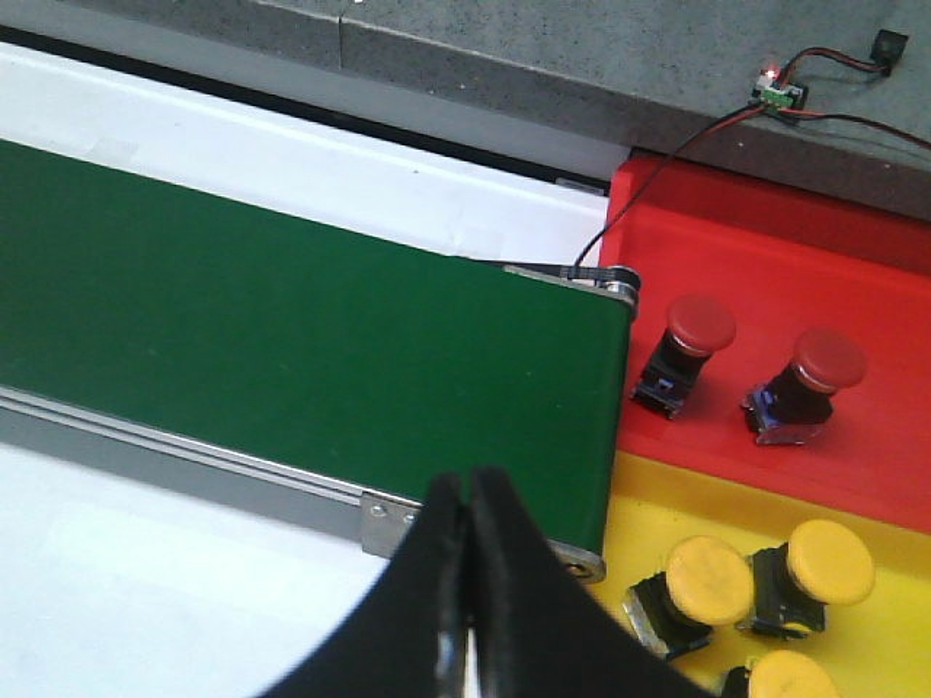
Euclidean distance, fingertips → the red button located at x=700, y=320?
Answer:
12 in.
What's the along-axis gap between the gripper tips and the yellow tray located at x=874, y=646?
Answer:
8 in.
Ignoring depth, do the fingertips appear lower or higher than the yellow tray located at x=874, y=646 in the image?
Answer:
Higher.
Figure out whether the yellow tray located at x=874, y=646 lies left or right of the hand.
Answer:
Right.
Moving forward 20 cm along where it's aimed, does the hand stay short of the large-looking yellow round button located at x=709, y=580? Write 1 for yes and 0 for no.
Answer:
0
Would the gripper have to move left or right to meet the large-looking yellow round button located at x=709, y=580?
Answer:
Right.
